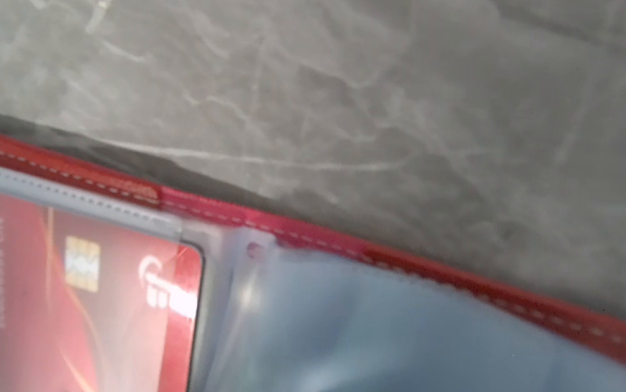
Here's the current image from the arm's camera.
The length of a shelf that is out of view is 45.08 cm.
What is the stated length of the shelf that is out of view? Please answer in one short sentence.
The stated length of the shelf is 45.08 cm.
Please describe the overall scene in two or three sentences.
An open card holder with a red, stitched edge and clear plastic sleeves lies on a grey, marble-patterned surface. A red card with a chip is visible in the sleeve on the left. The image is slightly blurred, and light reflects off the plastic.
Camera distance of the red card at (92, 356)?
9.3 centimetres
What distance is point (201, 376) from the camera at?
9.2 centimetres
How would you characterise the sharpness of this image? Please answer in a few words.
Soft and somewhat blurry.
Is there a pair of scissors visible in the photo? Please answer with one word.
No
